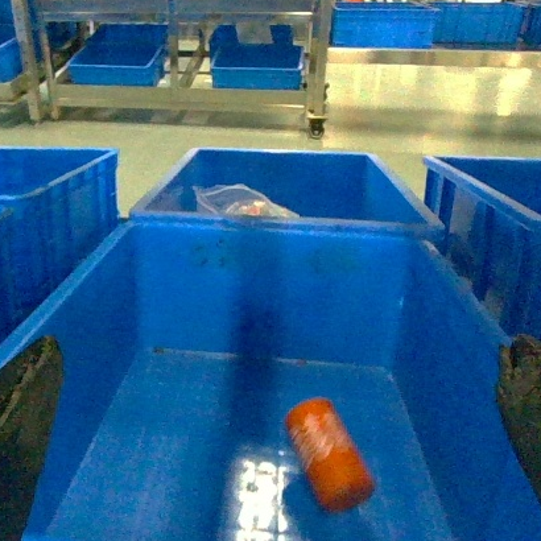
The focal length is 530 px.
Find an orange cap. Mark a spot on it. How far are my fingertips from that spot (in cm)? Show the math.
Where the fingertips would meet: at (246, 382), depth ≈ 10.1 cm
Orange cap: at (329, 453), depth ≈ 42.4 cm
Forward = object depth - fingertip depth = 42.4 - 10.1 = 32.3 cm
Right of the fingertips ≈ 9.6 cm
Down from the fingertips ≈ 13.0 cm
Distance = √(forward² + right² + down²) = √(32.3² + 9.6² + 13.0²) = 36.1 cm
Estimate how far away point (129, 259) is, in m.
0.575
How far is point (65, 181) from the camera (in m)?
0.800
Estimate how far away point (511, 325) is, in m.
0.642
